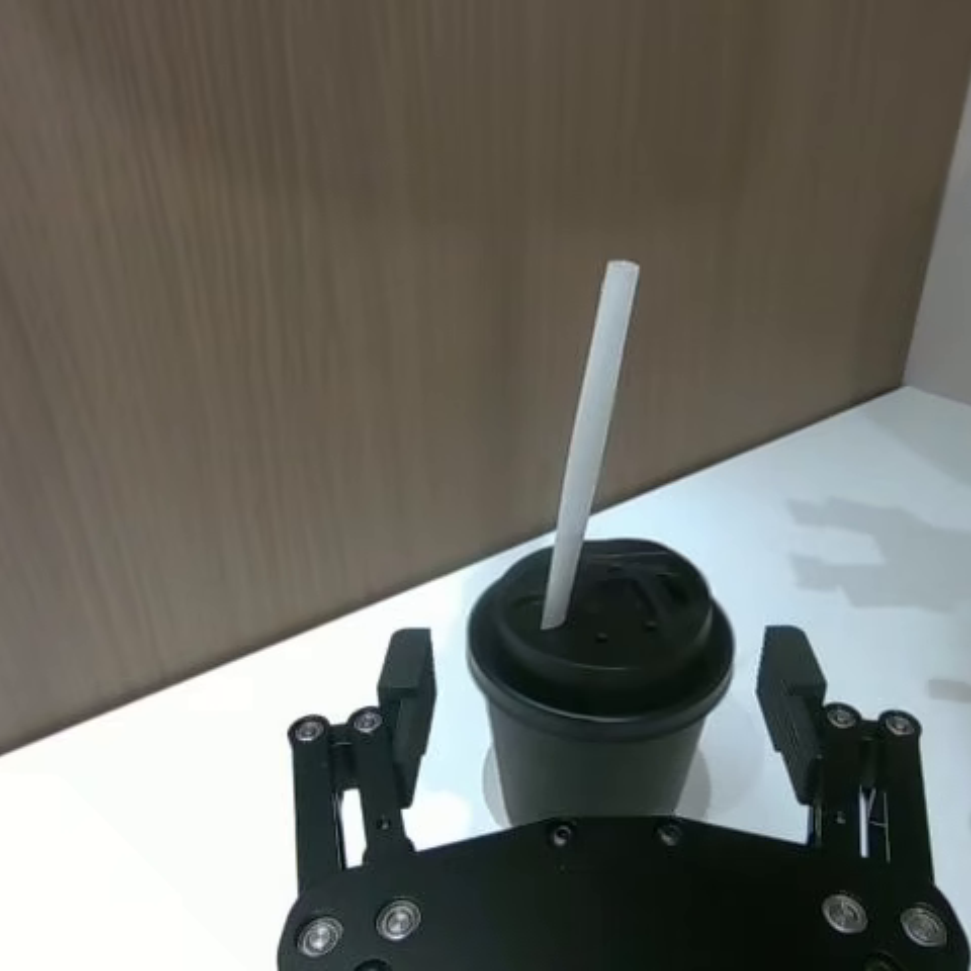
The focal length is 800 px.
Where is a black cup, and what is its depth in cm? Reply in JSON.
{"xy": [599, 698], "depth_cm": 23.8}
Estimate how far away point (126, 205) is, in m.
0.289
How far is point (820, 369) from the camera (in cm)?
67.7
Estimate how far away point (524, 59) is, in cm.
37.6
